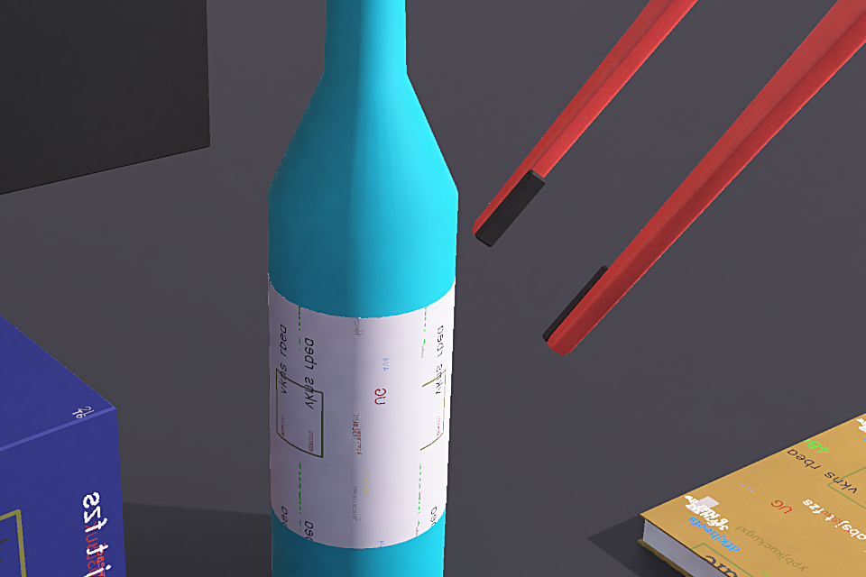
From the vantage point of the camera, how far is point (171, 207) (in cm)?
118.1

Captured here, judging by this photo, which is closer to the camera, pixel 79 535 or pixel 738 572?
pixel 79 535

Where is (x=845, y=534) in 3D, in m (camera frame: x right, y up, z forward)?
(0.185, -0.110, 0.872)

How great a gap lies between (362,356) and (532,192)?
1.063ft

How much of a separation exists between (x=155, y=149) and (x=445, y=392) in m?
0.201

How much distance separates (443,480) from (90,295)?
1.083 ft

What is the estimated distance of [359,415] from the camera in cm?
77.9

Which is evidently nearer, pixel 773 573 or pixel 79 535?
pixel 79 535

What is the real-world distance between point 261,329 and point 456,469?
6.62 inches

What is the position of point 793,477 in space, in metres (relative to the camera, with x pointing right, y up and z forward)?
(0.169, -0.089, 0.911)

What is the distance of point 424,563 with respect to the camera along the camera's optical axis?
2.725 ft

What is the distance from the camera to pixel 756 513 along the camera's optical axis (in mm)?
884

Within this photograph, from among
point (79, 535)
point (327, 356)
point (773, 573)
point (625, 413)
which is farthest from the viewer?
point (625, 413)

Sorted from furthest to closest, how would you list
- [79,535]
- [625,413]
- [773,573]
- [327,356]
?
1. [625,413]
2. [773,573]
3. [327,356]
4. [79,535]

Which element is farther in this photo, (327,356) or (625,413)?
(625,413)

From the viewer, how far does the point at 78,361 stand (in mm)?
1016

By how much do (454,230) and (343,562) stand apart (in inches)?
5.96

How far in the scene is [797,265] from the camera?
1138 mm

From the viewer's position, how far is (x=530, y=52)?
142.8cm

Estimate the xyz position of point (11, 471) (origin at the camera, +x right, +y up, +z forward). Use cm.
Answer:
(-13.5, -5.8, 62.0)

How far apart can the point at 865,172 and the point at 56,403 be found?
74.8 centimetres

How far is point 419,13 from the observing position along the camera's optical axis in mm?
1495

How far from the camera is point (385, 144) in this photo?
740 mm
